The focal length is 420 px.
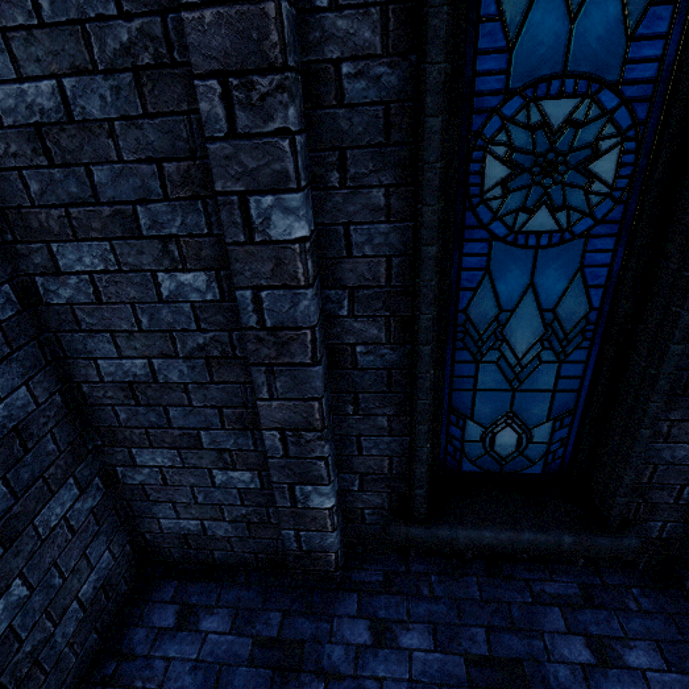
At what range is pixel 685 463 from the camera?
288cm

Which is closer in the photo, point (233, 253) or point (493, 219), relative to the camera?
point (233, 253)

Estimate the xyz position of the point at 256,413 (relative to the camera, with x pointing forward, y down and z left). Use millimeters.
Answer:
(2742, 442, 577)

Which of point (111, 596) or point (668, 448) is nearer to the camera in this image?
point (668, 448)

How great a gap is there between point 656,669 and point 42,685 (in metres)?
3.91

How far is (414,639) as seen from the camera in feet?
10.1

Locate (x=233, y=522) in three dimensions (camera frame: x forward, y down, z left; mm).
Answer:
(3319, 1387, 870)

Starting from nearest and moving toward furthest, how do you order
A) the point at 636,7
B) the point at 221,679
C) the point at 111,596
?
the point at 636,7, the point at 221,679, the point at 111,596

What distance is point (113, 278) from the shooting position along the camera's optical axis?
234cm

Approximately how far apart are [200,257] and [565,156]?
6.62ft

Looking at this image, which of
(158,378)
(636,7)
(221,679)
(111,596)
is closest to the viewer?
(636,7)

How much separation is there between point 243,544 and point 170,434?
1202mm

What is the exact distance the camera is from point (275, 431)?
2715 millimetres

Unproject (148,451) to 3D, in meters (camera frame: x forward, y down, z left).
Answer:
(3.01, 0.76, 1.41)

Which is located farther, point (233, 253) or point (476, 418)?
point (476, 418)

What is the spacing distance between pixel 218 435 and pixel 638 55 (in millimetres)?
3136

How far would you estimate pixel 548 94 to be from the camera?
2.10 metres

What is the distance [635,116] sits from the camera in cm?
212

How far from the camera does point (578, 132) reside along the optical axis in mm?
2177

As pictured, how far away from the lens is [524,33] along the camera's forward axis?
1.99 m

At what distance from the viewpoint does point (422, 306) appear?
7.72ft

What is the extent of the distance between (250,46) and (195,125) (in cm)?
43

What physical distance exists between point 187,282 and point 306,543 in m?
2.16
